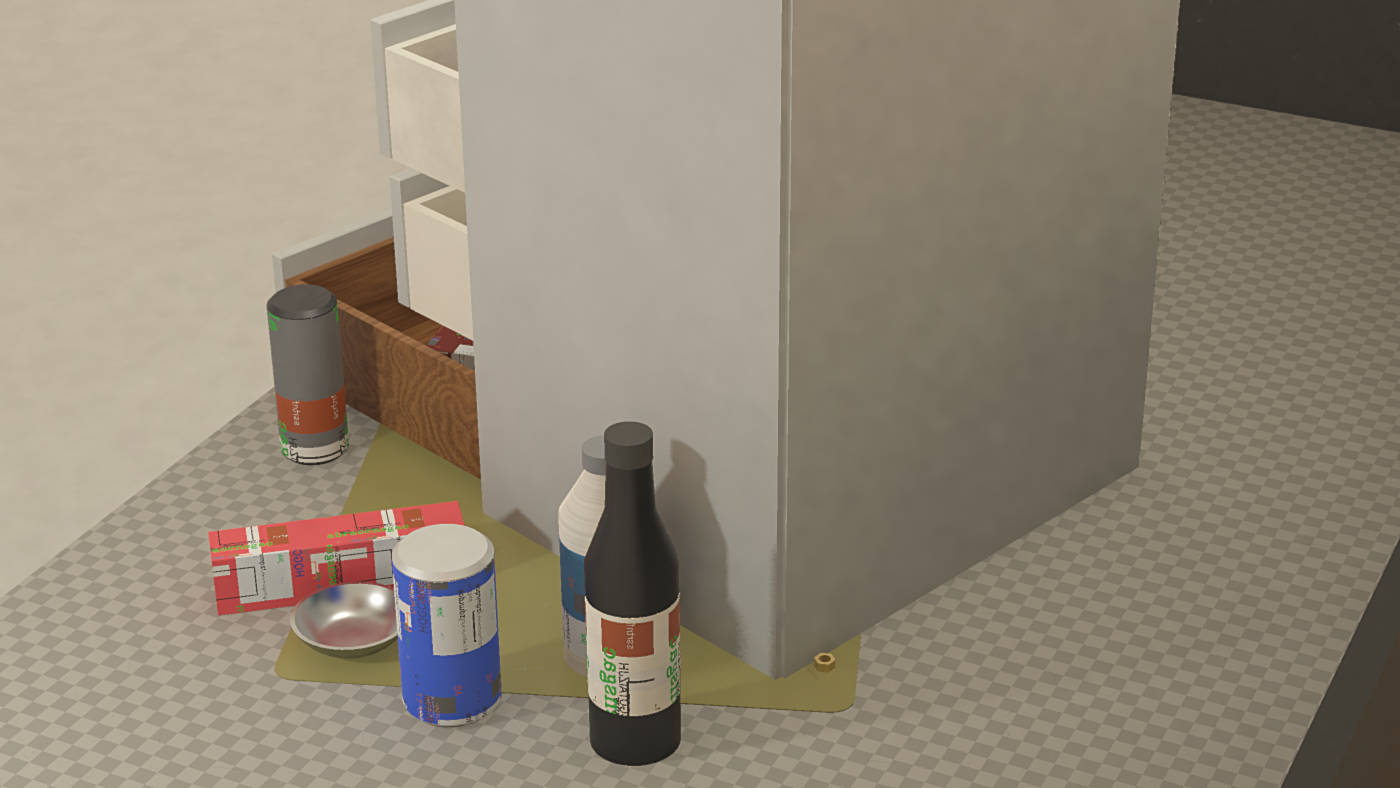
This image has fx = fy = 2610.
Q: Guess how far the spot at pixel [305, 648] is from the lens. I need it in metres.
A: 1.80 meters.
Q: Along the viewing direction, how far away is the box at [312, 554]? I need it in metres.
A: 1.83 meters.
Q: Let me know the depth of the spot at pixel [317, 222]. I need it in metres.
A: 3.88 meters.
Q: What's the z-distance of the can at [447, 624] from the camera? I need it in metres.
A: 1.68 meters.
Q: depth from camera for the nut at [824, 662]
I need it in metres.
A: 1.77 meters.
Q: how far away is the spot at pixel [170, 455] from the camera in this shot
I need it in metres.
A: 3.29 meters.
